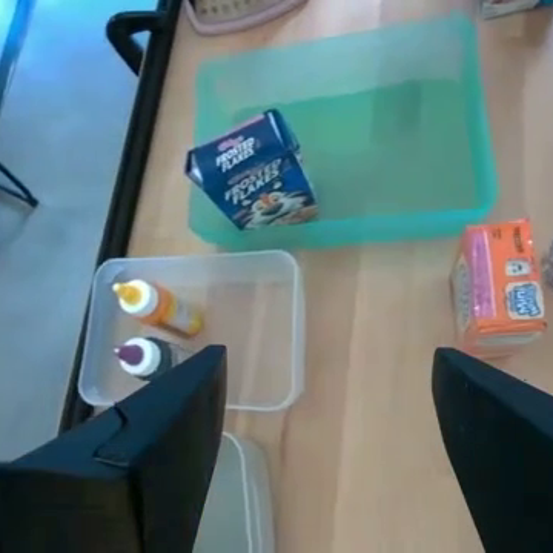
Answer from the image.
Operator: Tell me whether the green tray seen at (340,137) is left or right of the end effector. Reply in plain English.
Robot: Right, no doubt.
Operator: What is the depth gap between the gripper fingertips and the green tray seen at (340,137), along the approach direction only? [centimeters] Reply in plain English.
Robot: Roughly 41.7 cm.
